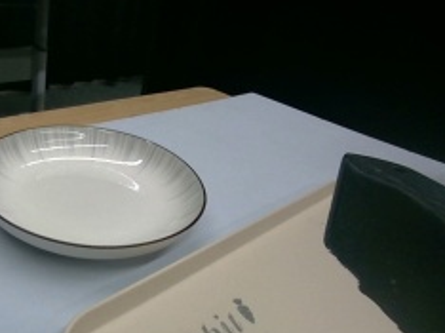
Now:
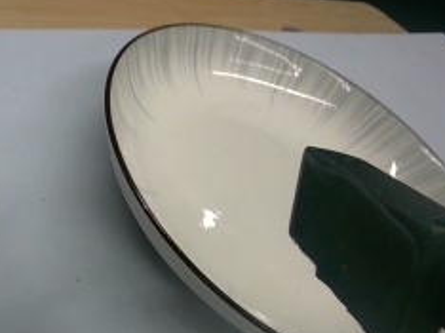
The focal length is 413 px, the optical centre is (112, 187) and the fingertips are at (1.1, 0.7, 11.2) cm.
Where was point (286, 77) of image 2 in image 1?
[97, 141]
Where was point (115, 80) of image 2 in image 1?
out of view
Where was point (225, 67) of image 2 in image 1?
[58, 145]
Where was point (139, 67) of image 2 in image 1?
out of view
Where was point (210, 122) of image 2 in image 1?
[55, 177]
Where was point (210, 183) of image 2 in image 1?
[51, 205]
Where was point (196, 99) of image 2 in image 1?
[42, 166]
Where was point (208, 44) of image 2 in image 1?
[43, 136]
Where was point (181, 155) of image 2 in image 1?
[34, 195]
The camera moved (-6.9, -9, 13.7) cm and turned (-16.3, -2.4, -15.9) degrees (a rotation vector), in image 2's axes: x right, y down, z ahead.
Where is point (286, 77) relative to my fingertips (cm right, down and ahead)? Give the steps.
Same point in image 1: (97, 141)
Lens distortion: small
With the camera's turn undone = (97, 141) rotated by (16.3, 2.4, 15.9) degrees = (145, 16)
Parallax in x = 145 - 286 = -141 px
Pixels from centre = 145 - 112 = 33 px
Depth = (focal length * move right - pixels from centre * move ahead) / parallax = (413 * (-6.9) - 33 * 13.7) / (-141) = (-2849.7 - 452.1) / (-141) = -3301.8 / (-141) = 23.4 cm
Right of the camera = (x - centre x) * depth / focal length = (286 - 112) * 23.4 / 413 = 9.9 cm
Down from the camera = (y - centre y) * depth / focal length = (77 - 187) * 23.4 / 413 = -6.2 cm
From the fingertips = (right, down, depth) - fingertips = (9.9, -6.2, 23.4) - (1.1, 0.7, 11.2) = (8.8, -6.9, 12.2) cm
Would closing now pinch that exact spot? no
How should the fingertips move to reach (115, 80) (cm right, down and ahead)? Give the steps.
Same point in image 1: out of view, so can't triangulate
Depth ≈ 16.2 cm
Right of the camera = (x - centre x) * depth / focal length = (115 - 112) * 16.2 / 413 = 0.1 cm
Down from the camera = (y - centre y) * depth / focal length = (80 - 187) * 16.2 / 413 = -4.2 cm
From the fingertips = (right, down, depth) - fingertips = (0.1, -4.2, 16.2) - (1.1, 0.7, 11.2) = (-1.0, -4.9, 5.0) cm
Would closing now pinch that exact spot? no
